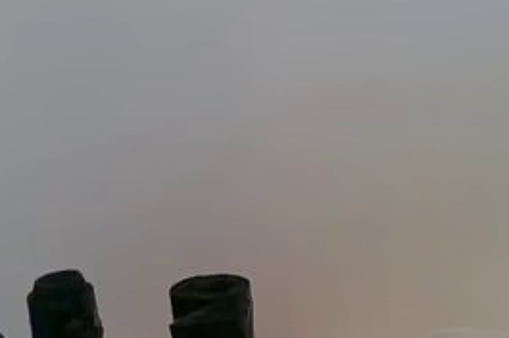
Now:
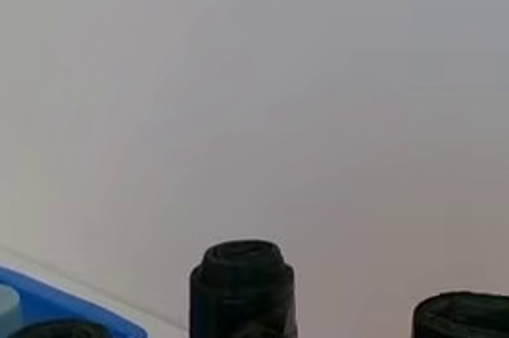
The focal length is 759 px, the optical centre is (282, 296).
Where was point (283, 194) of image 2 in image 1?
[67, 242]
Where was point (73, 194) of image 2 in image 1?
out of view
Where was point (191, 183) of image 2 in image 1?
out of view
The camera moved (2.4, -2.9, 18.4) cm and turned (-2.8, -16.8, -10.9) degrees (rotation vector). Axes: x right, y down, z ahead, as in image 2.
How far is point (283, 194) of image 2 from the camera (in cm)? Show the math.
Match in image 1: (67, 242)
Lens distortion: small
With the camera's turn undone = (67, 242) rotated by (2.8, 16.8, 10.9) degrees = (310, 189)
Parallax in x = 310 - 283 = 27 px
Pixels from centre = 310 - 282 = 28 px
Depth = (focal length * move right - pixels from centre * move ahead) / parallax = (759 * 2.4 - 28 * 18.4) / 27 = (1821.6 - 515.2) / 27 = 1306.4 / 27 = 48.4 cm
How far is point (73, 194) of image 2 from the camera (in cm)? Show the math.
Match in image 1: out of view, so can't triangulate
Estimated depth ~ 60.2 cm
